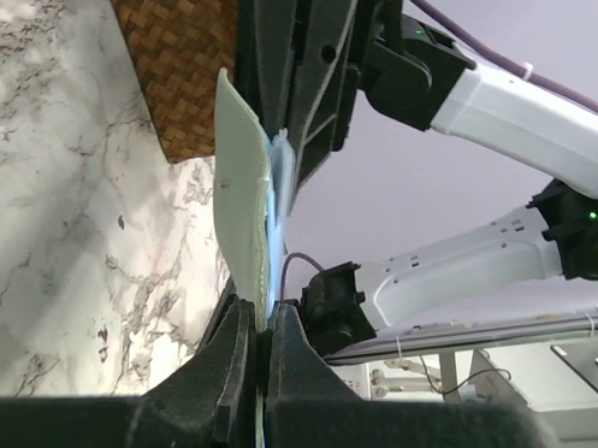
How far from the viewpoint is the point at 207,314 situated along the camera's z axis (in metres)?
0.44

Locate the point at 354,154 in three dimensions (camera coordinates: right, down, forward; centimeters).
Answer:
(9.0, -11.2, 78.1)

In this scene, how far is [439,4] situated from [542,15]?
138mm

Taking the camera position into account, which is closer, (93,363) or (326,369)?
(326,369)

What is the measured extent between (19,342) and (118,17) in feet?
0.84

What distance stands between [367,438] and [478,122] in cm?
36.4

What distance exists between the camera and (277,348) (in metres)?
0.10

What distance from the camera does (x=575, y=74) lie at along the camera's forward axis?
68.8 cm

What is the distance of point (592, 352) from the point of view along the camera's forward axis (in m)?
0.90

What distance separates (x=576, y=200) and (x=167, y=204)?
36.0 centimetres

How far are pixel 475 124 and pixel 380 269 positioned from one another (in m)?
0.19

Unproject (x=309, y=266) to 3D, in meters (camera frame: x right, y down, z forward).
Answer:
(0.019, 0.078, 0.860)

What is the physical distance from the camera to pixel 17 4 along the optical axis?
246mm

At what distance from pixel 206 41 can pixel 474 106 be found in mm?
204

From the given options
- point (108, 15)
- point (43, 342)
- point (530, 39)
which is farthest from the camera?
point (530, 39)

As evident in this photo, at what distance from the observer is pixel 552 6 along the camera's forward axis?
0.66m

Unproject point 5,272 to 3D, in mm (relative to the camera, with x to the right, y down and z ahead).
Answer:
(-132, 22, 206)

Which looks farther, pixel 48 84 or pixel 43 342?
pixel 48 84

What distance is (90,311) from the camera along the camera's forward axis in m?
0.26

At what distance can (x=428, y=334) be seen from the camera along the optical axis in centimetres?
87.1

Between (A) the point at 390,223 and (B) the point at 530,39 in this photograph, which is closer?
(B) the point at 530,39

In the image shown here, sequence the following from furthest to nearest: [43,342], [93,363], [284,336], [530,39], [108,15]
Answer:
[530,39] > [108,15] > [93,363] > [43,342] > [284,336]

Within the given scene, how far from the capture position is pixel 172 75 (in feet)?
1.22
